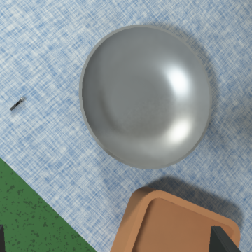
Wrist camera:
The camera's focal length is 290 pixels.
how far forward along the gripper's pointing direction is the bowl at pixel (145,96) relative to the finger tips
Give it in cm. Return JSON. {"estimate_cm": 20.2}
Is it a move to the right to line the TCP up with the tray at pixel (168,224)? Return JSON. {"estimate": true}
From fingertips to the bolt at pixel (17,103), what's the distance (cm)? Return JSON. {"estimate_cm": 18.8}
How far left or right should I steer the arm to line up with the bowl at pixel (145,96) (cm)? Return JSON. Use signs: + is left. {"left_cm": -4.3}
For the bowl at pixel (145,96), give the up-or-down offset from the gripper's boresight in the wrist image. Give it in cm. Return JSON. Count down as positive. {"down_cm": -5.2}
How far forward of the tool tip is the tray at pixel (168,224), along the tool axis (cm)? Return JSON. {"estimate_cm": 16.8}
